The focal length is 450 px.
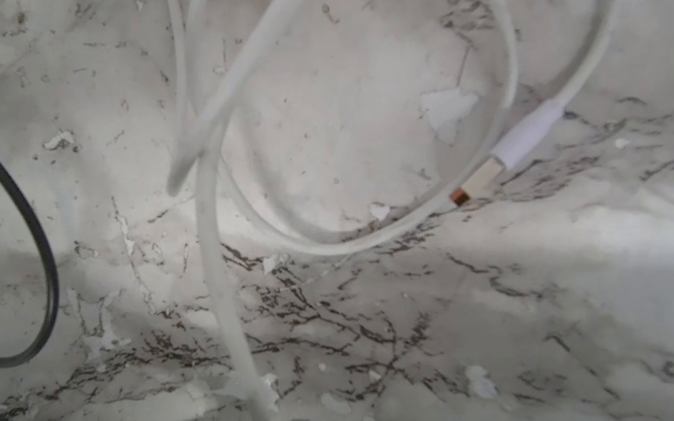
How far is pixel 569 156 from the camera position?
14.8 centimetres

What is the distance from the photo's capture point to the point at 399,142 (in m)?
0.146

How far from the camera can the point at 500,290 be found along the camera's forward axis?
154mm

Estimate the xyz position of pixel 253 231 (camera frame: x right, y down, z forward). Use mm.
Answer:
(-28, 6, 149)

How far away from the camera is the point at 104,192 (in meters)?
0.146

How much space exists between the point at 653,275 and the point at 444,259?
0.058 meters

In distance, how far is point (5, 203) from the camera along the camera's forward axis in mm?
146

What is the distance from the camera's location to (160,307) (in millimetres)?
153

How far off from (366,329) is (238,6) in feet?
0.346

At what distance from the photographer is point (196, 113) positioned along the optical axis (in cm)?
14.0

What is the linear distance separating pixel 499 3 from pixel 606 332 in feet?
0.319

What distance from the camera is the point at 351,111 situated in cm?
14.3

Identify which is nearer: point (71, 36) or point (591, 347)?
point (71, 36)

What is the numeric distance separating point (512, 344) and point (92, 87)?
15.7cm

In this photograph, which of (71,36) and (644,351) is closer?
(71,36)

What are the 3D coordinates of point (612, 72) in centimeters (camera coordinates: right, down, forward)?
(7.5, -3.7, 14.4)
